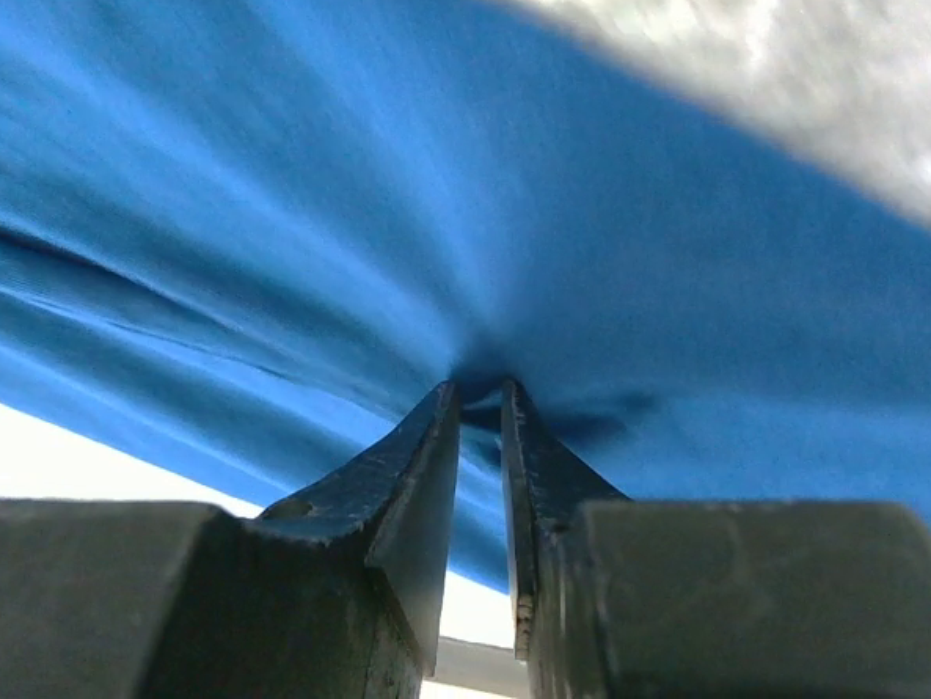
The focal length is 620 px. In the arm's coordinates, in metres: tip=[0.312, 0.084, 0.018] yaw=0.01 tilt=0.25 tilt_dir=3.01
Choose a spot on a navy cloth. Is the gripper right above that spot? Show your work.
Navy cloth: pixel (302, 184)
Going straight down, the gripper lands at: (478, 395)
Gap right in the image ≈ -0.030 m
Gap up in the image ≈ 0.056 m
Image right, in the arm's axes = (cos(yaw), sin(yaw)) = (cos(0.01), sin(0.01)) = (1.000, 0.010)
Image up, in the arm's axes = (-sin(yaw), cos(yaw)) = (-0.010, 1.000)
Move = gap right × image right + gap up × image up = -0.030 × (1.000, 0.010) + 0.056 × (-0.010, 1.000) = (-0.031, 0.056) m
New position = tip + move = (0.312, 0.084) + (-0.031, 0.056) = (0.281, 0.140) m
Distance to move = √((-0.031)² + 0.056²) = 0.064 m
Lined up (within 0.02 m)? 0.064 ≥ 0.02, so no
